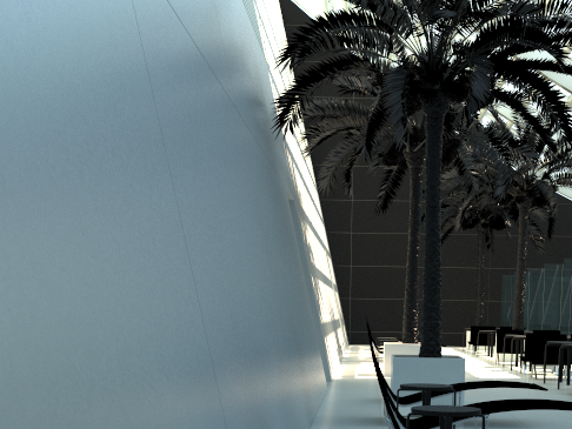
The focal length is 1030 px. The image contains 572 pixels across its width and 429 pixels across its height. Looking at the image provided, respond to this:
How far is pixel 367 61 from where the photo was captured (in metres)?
14.6

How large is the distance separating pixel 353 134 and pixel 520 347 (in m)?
7.01

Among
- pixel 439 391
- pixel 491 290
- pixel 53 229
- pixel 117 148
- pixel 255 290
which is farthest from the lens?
pixel 491 290

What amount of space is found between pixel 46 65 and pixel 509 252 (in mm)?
36640

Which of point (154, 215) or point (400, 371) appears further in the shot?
point (400, 371)

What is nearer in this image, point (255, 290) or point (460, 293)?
point (255, 290)

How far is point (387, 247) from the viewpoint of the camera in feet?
129

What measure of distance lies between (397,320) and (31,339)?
36.9 m

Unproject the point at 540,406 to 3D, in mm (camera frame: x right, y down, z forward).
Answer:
(2238, 1651, 8798)

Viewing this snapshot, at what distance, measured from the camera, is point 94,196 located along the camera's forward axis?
3693 millimetres

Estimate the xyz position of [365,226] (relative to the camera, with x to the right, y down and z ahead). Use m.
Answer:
(3.00, 0.46, 39.45)

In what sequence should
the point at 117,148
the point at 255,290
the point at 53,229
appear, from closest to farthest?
1. the point at 53,229
2. the point at 117,148
3. the point at 255,290

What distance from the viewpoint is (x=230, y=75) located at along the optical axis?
10.6m

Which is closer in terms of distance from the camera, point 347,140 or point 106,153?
point 106,153

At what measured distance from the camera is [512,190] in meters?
27.8

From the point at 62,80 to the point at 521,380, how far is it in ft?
55.8

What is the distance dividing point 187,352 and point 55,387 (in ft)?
6.71

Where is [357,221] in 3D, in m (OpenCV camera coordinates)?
(2.69, 0.29, 39.47)

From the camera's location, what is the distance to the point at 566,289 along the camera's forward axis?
25028 millimetres

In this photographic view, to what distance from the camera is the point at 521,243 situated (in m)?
27.6

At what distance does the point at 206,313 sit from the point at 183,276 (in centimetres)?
53

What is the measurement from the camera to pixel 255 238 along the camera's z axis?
31.3ft

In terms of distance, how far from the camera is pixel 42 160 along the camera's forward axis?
10.4 ft
